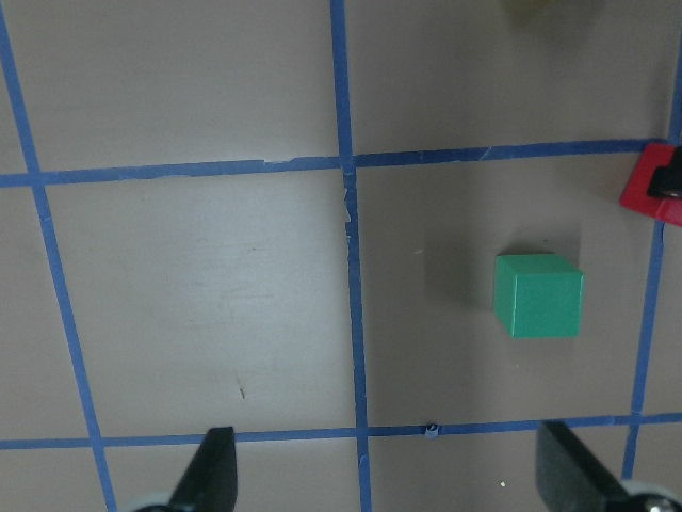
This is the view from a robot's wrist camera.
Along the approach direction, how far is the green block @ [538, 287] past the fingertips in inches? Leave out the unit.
7.5
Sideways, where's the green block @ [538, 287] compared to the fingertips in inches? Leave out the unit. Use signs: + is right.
4.8
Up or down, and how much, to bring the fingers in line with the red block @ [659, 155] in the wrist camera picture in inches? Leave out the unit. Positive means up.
4.2
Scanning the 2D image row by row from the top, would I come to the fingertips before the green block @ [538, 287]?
no
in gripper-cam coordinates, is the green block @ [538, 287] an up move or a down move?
up
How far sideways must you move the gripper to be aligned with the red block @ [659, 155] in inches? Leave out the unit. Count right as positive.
8.2
